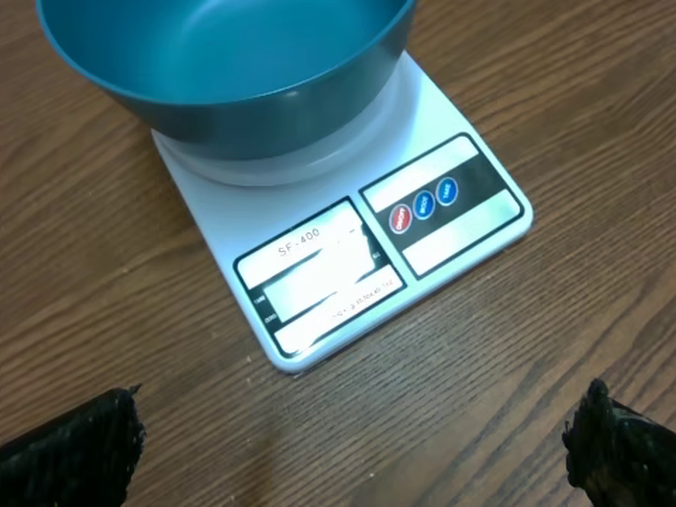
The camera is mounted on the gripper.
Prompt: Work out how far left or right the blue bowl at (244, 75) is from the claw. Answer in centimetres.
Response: left 6.5

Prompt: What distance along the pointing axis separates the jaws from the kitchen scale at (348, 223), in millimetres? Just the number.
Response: 143

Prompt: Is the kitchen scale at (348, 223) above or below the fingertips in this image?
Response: above

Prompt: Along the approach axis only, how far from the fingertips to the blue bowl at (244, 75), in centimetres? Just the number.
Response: 19.3

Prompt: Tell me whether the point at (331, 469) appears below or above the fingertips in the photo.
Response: below

